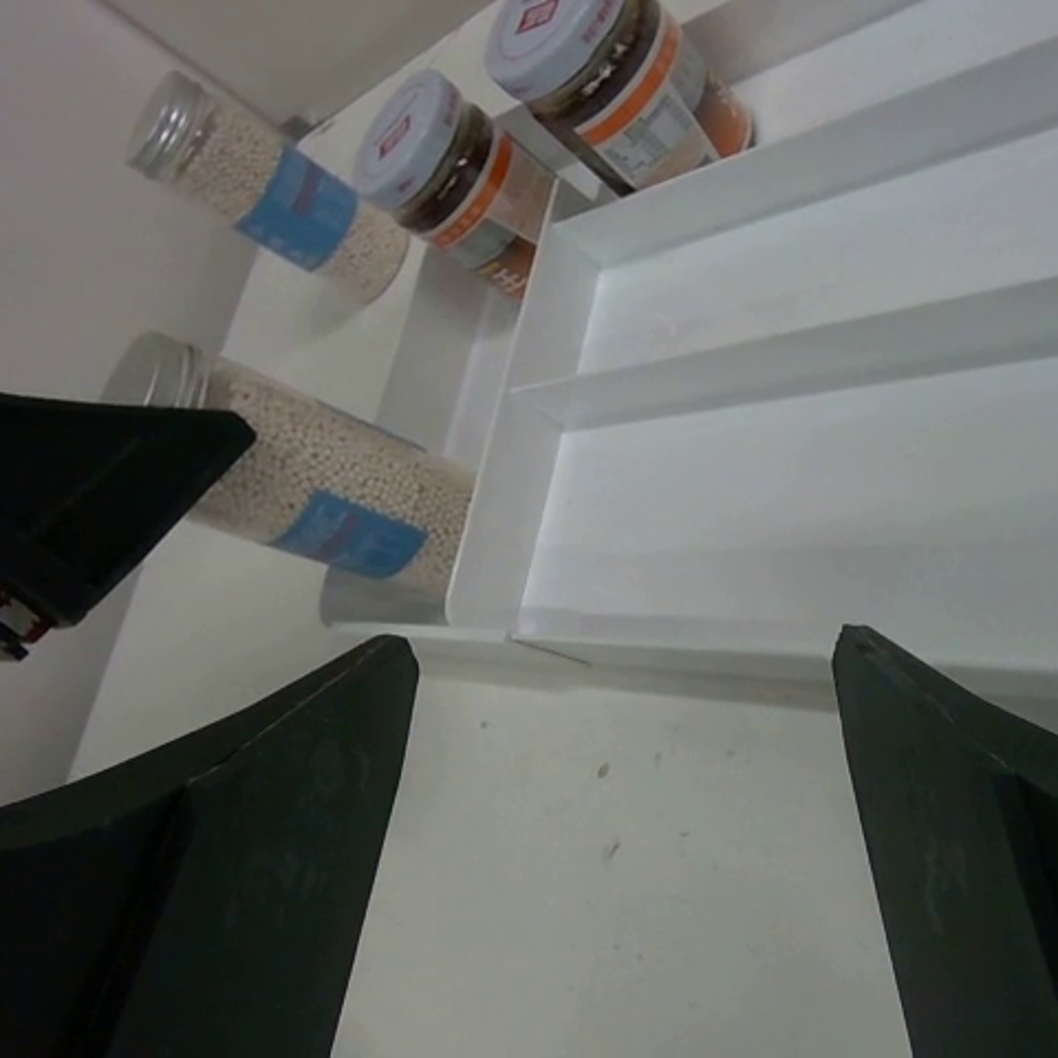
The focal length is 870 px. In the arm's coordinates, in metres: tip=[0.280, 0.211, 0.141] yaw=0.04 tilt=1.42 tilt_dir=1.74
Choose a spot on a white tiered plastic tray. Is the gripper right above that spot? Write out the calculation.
White tiered plastic tray: pixel (948, 369)
Going straight down, the gripper lands at: (925, 772)
Gap right in the picture ≈ 0.032 m
Gap up in the picture ≈ 0.115 m
Picture right, in the arm's axes = (cos(yaw), sin(yaw)) = (cos(0.04), sin(0.04)) = (0.999, 0.040)
Picture up, in the arm's axes = (-sin(yaw), cos(yaw)) = (-0.040, 0.999)
Move = gap right × picture right + gap up × picture up = 0.032 × (0.999, 0.040) + 0.115 × (-0.040, 0.999) = (0.027, 0.116) m
New position = tip + move = (0.280, 0.211) + (0.027, 0.116) = (0.307, 0.327) m
Length of the move = √(0.027² + 0.116²) = 0.119 m
Lined up (within 0.02 m)? 0.119 ≥ 0.02, so no
